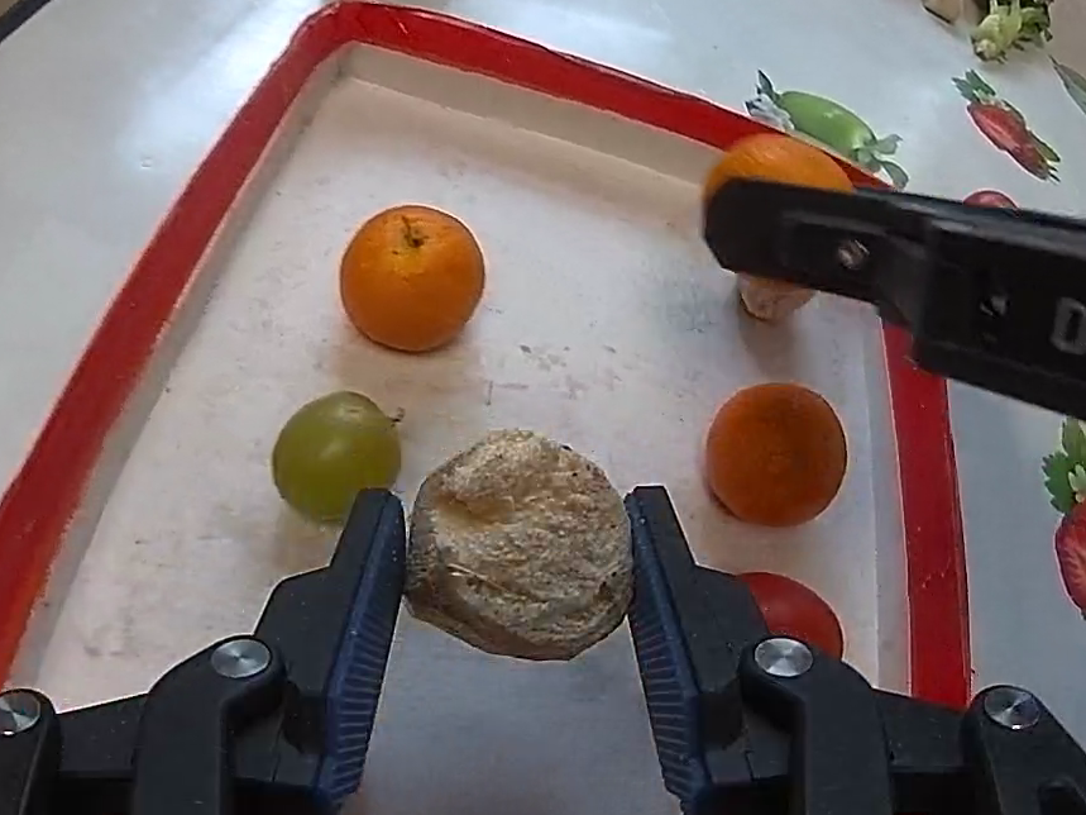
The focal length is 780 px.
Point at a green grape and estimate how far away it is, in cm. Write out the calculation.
Pixel: (340, 447)
Endpoints: (280, 491), (389, 416)
Size in pixels = √((389 − 280)² + (491 − 416)²) = 132 px
Actual size ≈ 2.8 cm
Depth = focal length × actual size ÷ size in pixels = 780 × 2.8 ÷ 132 = 16.5 cm
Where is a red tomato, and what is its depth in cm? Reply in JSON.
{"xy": [797, 613], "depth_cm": 14.9}
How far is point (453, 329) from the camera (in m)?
0.190
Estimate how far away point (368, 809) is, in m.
0.130
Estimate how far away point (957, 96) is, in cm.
37.6
